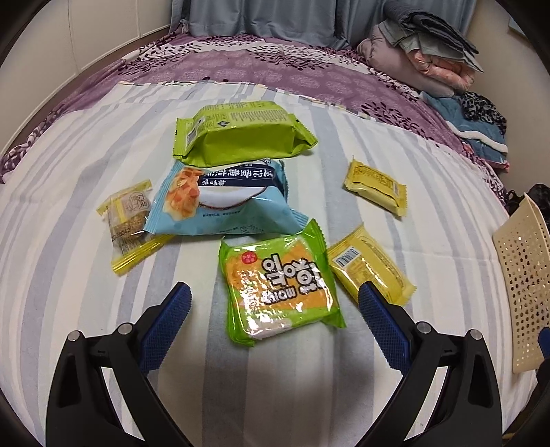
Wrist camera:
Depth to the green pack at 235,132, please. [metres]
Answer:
about 0.184 m
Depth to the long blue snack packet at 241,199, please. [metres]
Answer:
about 0.131 m
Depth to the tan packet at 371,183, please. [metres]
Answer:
about 0.197 m
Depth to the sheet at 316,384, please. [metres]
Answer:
about 0.108 m
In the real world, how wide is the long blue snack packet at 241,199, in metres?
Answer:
about 0.047 m
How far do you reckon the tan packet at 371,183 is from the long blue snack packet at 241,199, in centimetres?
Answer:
about 14.0 cm
